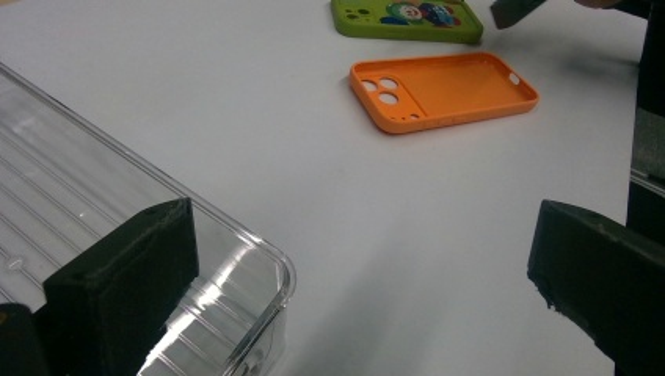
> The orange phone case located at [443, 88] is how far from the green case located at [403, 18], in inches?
about 4.0 inches
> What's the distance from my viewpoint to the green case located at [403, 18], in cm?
about 33.8 centimeters
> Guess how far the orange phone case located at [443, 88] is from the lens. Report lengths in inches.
about 11.3 inches
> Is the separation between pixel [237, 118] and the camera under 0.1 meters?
no
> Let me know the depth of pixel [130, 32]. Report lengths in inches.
about 11.3 inches
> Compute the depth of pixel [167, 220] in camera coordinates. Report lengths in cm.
about 7.4 centimeters
